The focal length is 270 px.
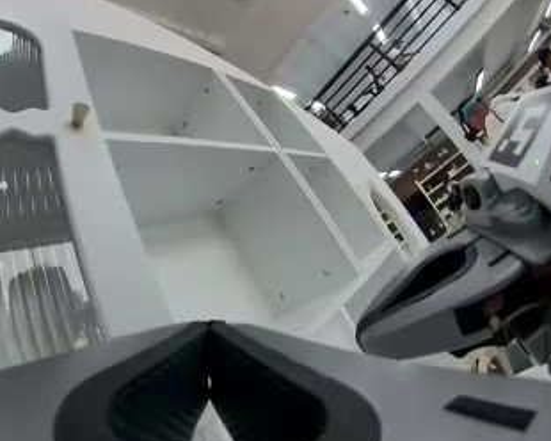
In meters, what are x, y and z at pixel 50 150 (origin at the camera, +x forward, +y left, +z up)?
(0.199, 0.219, 0.068)

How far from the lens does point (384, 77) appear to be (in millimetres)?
4188

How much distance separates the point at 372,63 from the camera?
4.307 m

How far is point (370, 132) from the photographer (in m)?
4.046

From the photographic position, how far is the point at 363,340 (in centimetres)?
16.7

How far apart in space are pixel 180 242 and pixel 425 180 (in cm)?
815.0

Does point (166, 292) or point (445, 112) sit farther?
point (445, 112)

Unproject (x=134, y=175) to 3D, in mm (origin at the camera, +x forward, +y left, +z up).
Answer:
(362, 211, 67)

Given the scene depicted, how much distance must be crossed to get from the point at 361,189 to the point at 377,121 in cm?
278.0

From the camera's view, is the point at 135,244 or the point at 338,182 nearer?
the point at 135,244

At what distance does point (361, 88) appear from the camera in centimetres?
462.3

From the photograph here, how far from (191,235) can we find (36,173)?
424 mm

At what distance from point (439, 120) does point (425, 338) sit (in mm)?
4148

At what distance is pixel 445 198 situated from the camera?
23.126 ft

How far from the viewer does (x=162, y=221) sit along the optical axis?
1.818 ft

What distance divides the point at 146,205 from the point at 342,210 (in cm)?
56.0

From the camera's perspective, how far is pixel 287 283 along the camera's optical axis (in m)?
0.618

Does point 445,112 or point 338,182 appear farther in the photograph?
point 445,112

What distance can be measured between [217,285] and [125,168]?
337mm

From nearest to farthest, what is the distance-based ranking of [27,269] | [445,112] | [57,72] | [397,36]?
[27,269]
[57,72]
[445,112]
[397,36]

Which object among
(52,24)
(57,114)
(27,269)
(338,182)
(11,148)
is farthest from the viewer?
(338,182)

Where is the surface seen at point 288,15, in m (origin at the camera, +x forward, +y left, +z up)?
(4.195, -0.428, 3.697)

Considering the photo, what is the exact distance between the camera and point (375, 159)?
4.960 m
